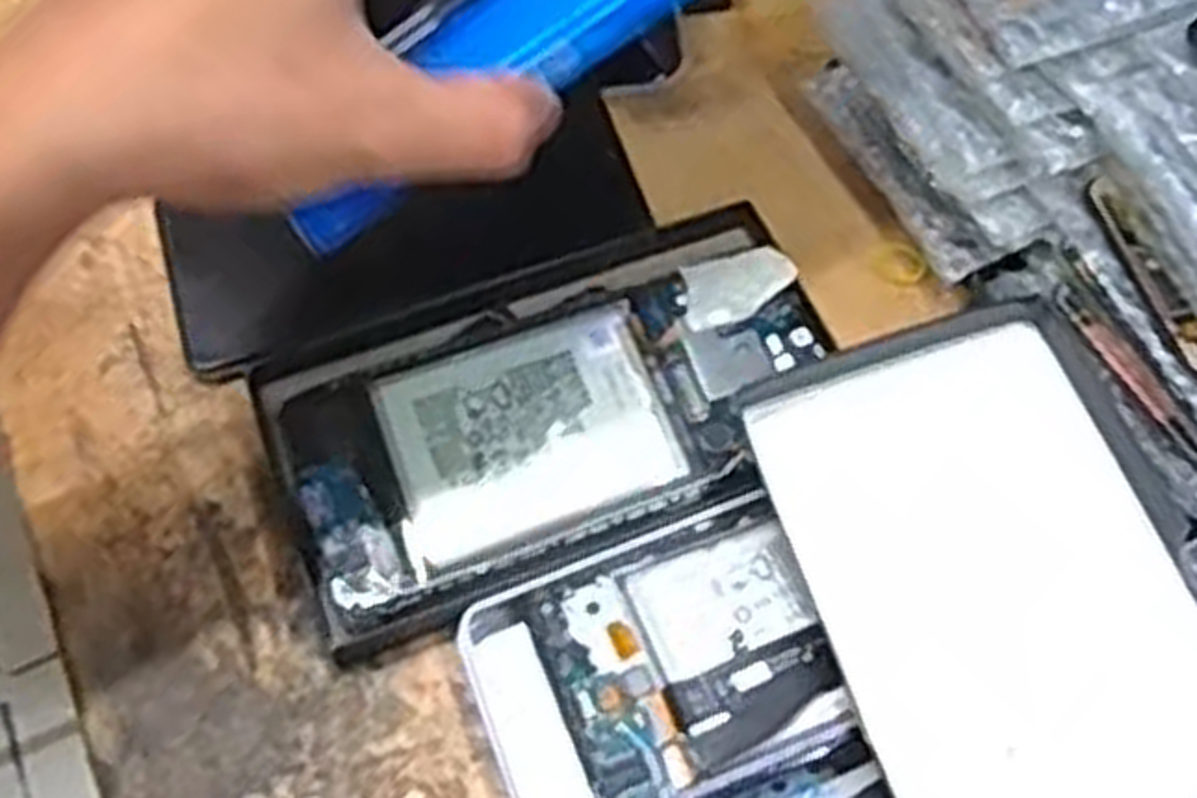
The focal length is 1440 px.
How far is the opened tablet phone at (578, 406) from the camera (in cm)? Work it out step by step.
Edge pixels: (294, 537), (829, 333)
Real size across the view ≈ 17.4 cm
Apparent size = √((829 − 294)² + (537 − 333)²) = 573 px
Distance from the camera = focal length × real size ÷ apparent size = 1440 × 17.4 ÷ 573 = 43.7 cm
